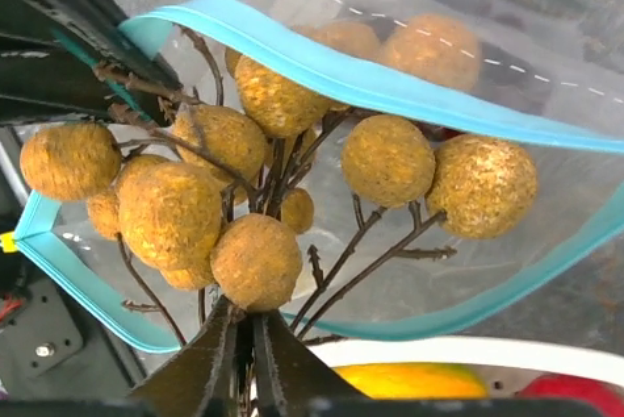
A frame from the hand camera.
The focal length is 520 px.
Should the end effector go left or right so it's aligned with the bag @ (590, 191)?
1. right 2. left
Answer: 1
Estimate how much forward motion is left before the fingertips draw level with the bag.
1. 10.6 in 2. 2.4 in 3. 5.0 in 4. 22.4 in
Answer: 3
